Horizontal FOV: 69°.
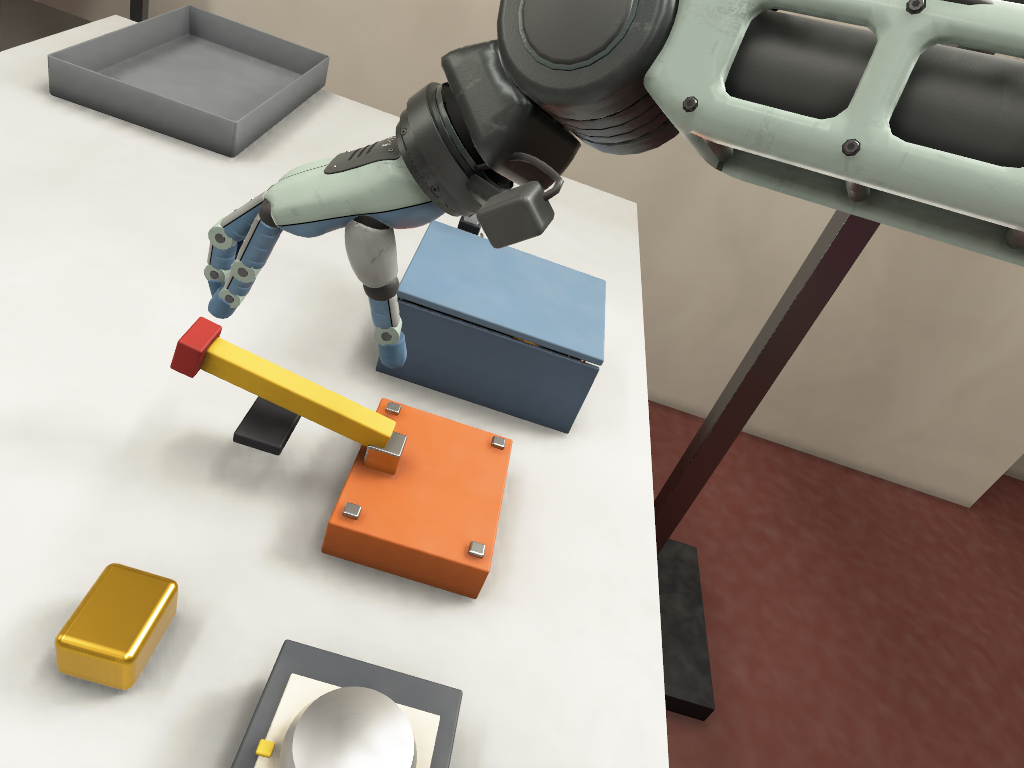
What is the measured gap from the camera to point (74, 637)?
0.411m

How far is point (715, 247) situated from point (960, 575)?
122.0cm

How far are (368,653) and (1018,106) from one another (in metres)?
0.451

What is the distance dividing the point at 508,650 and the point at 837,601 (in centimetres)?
170.7

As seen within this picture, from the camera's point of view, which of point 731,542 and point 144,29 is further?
point 731,542

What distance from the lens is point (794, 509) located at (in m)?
2.211

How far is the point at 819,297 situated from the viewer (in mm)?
1186

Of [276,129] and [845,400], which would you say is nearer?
[276,129]

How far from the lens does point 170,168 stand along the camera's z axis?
90.1 centimetres

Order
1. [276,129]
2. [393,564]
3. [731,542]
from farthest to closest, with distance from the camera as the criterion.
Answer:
[731,542], [276,129], [393,564]

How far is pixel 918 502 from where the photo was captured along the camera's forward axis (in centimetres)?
245.2

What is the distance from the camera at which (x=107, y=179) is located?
83.9 centimetres

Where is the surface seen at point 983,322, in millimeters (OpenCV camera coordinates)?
(1341, -175, 2131)

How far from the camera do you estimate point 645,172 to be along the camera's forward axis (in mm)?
1994

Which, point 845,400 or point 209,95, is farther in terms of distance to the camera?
point 845,400

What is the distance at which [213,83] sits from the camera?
1128 millimetres

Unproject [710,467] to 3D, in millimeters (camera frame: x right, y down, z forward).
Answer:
(374, 157, 1410)

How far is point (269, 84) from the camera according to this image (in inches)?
47.03

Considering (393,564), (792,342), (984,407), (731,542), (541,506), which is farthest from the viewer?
(984,407)

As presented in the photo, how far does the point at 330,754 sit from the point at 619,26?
1.145ft

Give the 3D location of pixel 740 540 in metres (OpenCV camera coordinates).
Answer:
(0.618, 0.423, 2.027)

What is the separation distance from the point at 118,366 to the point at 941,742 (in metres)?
1.886

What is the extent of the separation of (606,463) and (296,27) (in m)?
1.638
